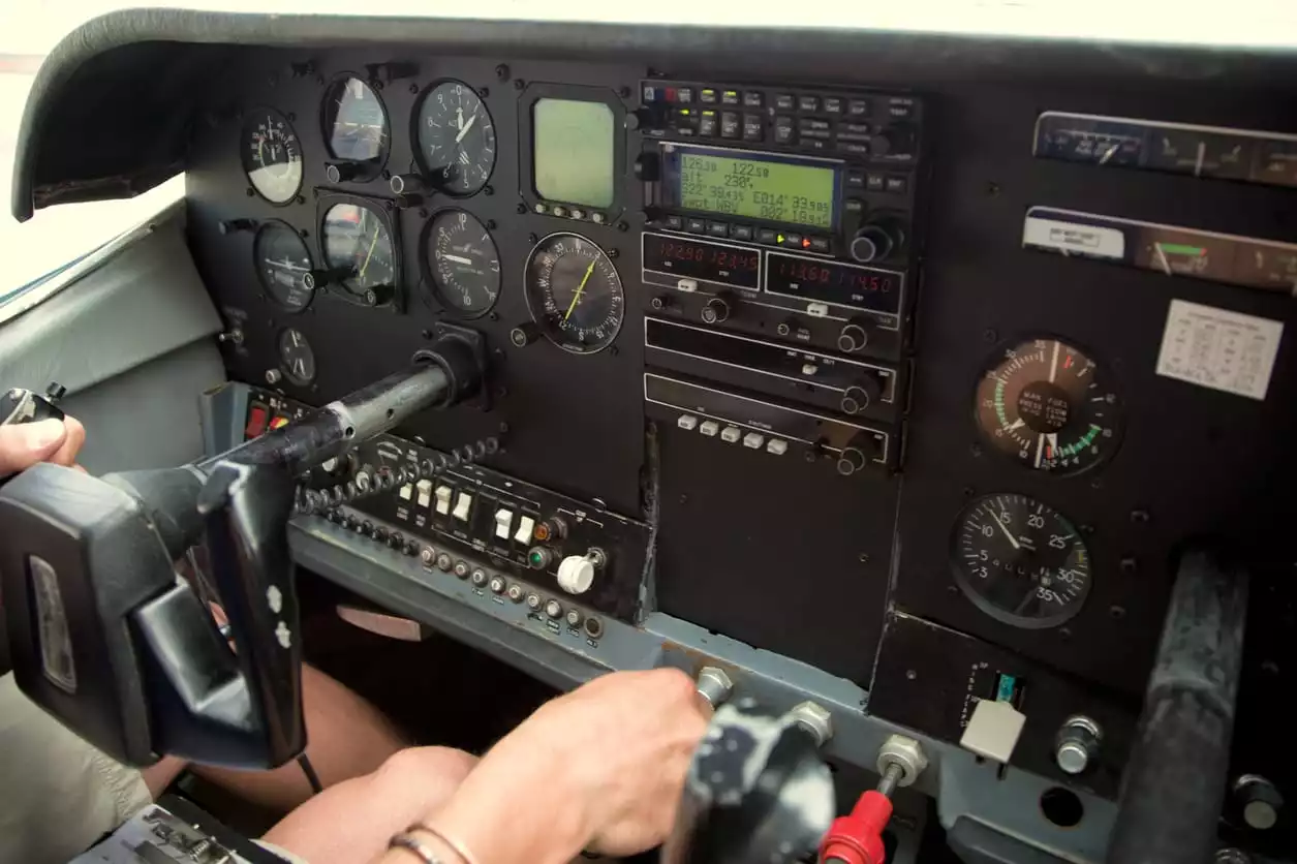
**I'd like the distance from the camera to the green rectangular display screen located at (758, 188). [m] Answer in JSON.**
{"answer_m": 0.937}

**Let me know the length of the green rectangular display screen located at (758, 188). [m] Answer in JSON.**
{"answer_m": 0.091}

